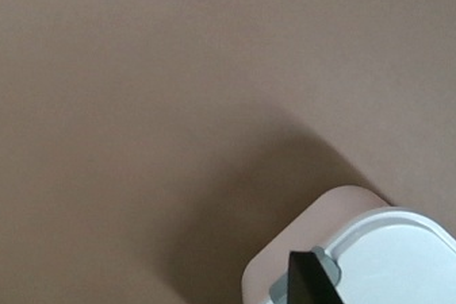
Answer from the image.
How far should I advance the hand so its fingertips are level with the lid at (409,273)? [m] Digits only. 0.297
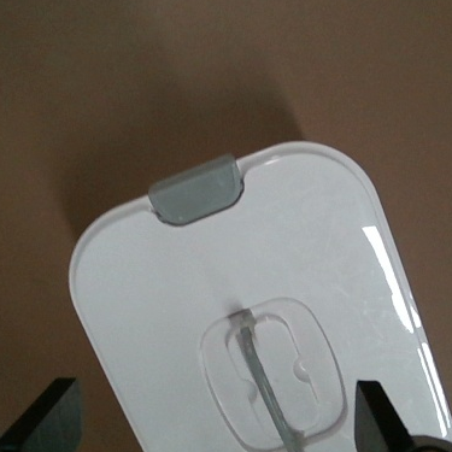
How far should I advance the hand so its fingertips are level with the lid at (240,293)? [m] Digits only. 0.179
